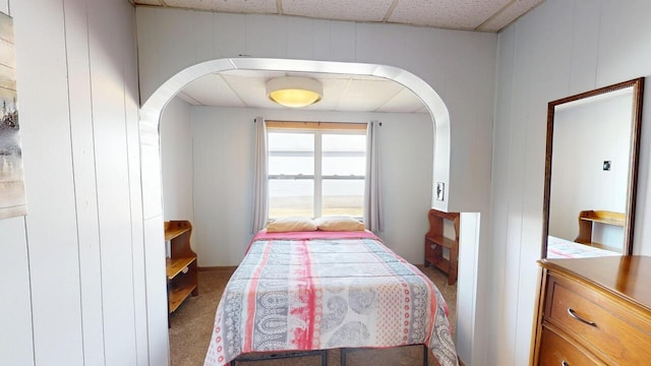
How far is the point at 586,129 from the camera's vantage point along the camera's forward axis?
3.54ft

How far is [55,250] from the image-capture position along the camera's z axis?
0.80 meters

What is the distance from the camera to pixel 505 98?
150 centimetres

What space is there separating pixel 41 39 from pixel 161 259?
1188 millimetres

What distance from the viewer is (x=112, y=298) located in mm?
1087

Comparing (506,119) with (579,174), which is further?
(506,119)

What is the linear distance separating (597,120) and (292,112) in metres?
3.17

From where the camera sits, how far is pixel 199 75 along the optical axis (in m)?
1.48

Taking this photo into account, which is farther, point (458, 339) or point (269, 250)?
point (269, 250)

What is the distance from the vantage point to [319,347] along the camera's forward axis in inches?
66.6

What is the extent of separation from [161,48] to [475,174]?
191cm

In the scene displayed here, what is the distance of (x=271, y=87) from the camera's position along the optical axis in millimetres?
2473

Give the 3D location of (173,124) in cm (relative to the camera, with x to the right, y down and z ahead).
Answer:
(-176, -68, 296)

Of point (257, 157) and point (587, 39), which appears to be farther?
point (257, 157)

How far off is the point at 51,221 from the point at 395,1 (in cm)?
163

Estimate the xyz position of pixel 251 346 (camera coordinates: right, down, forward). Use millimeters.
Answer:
(-477, 1056, 1655)

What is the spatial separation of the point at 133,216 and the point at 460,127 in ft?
6.06

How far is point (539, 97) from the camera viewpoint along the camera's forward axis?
1.29 m

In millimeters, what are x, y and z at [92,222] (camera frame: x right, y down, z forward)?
(-885, 148, 970)

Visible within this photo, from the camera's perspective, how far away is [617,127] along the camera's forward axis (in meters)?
0.97

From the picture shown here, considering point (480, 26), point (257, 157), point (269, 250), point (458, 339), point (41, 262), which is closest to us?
point (41, 262)

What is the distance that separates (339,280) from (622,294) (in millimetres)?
1473

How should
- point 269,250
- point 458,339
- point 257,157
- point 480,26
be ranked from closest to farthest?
point 480,26, point 458,339, point 269,250, point 257,157
